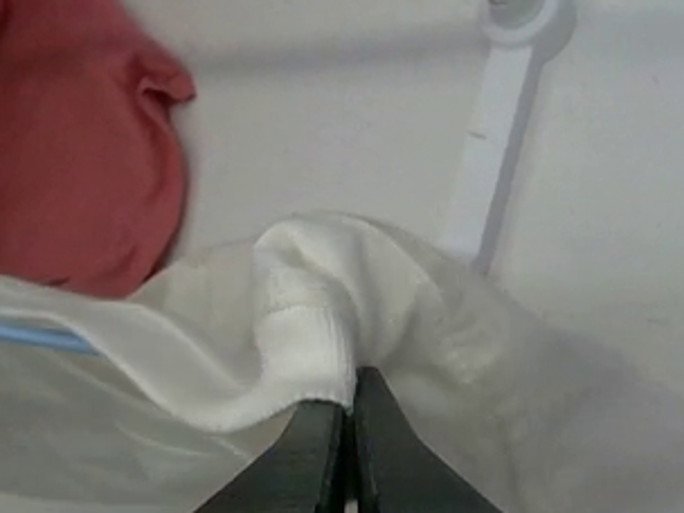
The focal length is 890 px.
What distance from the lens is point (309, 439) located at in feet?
0.349

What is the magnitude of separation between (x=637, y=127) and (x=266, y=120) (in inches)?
10.73

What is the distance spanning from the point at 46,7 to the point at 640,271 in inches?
23.00

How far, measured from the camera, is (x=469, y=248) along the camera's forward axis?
0.530 m

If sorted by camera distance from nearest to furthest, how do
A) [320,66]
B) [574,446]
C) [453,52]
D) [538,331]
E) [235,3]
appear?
[574,446] < [538,331] < [453,52] < [320,66] < [235,3]

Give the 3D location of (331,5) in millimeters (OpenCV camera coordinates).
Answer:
(-8, -190, 669)

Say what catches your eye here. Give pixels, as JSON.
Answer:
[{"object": "t-shirt", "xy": [320, 307]}]

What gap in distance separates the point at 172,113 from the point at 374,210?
0.218 metres

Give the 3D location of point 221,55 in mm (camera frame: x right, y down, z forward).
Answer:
(-96, -161, 707)

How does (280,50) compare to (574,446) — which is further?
(280,50)

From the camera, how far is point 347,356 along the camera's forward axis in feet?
0.473

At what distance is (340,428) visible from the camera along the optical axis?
4.48 inches

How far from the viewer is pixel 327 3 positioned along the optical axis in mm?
673

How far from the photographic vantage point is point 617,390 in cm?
47.3

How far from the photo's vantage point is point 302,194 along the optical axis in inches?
24.52

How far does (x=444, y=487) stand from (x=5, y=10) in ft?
2.790

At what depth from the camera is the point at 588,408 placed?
0.464 meters

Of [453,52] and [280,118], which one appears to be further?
[280,118]
